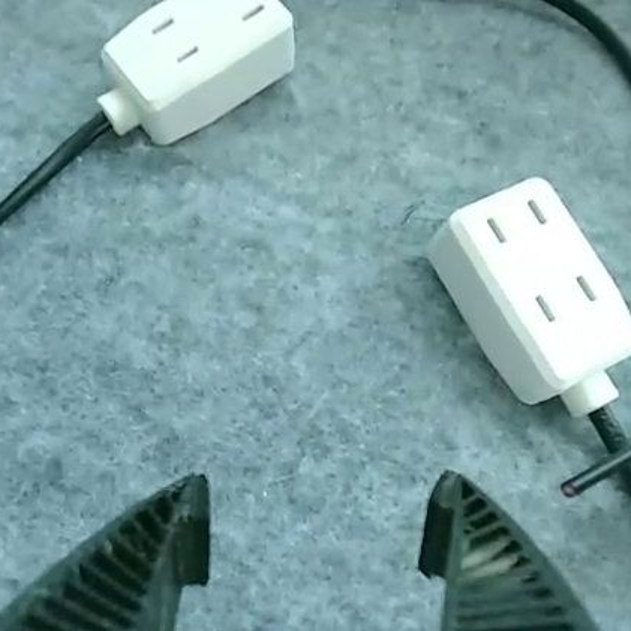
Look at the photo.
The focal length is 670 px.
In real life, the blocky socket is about 2 in long.
